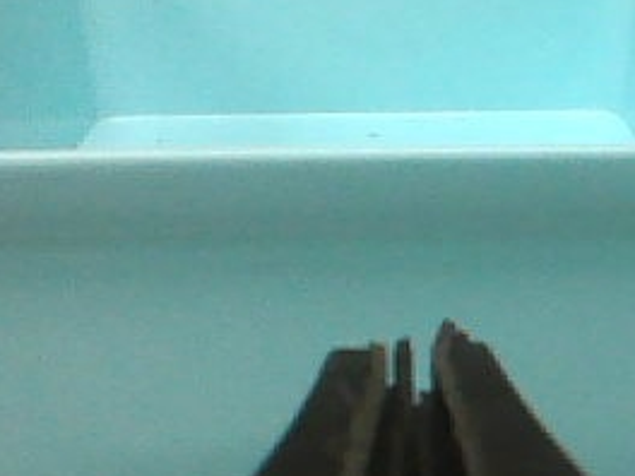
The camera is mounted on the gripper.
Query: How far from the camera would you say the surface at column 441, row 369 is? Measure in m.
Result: 0.116 meters.
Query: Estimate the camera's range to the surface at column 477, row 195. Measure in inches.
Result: 6.9 inches.
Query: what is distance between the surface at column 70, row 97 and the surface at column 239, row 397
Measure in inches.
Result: 11.2 inches.
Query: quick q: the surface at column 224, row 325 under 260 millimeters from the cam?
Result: Yes.
